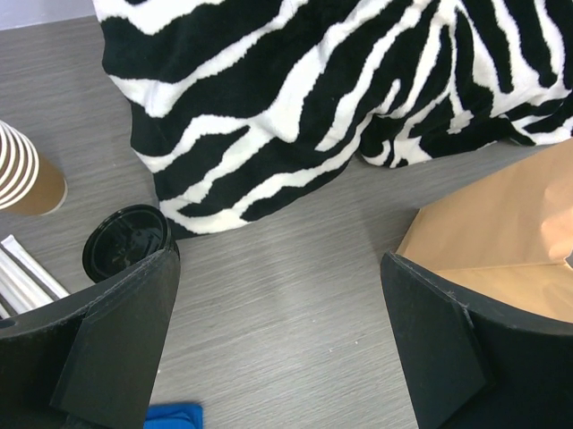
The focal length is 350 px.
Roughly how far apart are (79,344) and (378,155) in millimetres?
426

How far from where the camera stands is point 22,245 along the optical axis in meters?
0.414

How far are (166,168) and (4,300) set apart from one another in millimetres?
239

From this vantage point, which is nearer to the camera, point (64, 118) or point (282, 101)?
point (282, 101)

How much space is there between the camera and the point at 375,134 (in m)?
0.442

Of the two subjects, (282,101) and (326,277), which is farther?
(326,277)

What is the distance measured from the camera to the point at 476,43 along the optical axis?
362mm

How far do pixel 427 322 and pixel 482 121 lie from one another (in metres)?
0.460

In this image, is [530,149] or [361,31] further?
[530,149]

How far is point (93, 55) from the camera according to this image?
472mm

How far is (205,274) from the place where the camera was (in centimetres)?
43.3

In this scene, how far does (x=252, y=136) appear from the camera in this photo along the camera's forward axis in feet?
1.202

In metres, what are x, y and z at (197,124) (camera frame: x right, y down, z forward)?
(-0.090, -0.092, 0.351)

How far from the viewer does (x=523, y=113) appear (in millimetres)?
499

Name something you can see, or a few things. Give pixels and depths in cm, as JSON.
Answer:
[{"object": "worktop", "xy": [296, 295], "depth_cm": 44.1}]

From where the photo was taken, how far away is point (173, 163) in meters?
0.388

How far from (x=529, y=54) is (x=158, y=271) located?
0.461 metres

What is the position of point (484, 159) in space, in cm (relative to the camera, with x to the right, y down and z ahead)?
(29.0, -8.4, 51.3)
